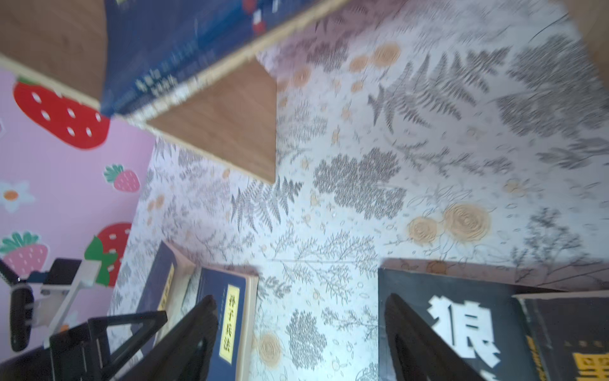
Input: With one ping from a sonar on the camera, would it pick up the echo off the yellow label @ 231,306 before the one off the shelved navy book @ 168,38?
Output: no
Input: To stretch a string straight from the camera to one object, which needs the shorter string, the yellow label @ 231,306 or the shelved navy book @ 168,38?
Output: the shelved navy book
